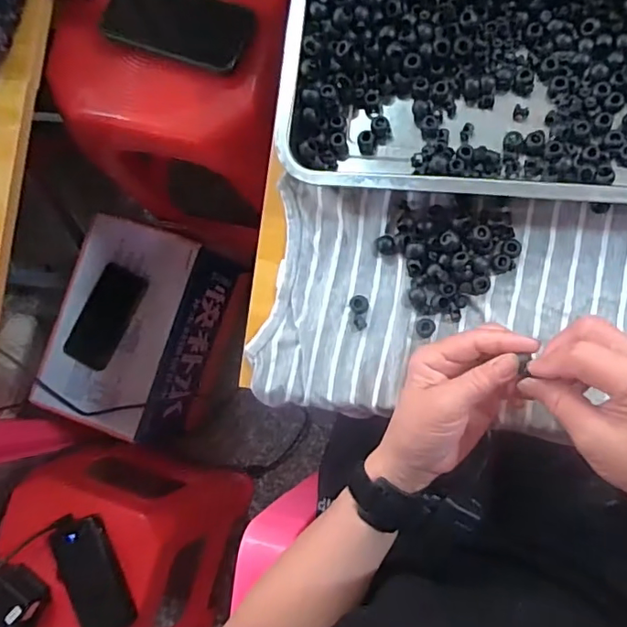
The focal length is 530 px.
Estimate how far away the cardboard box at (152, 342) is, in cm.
89.7
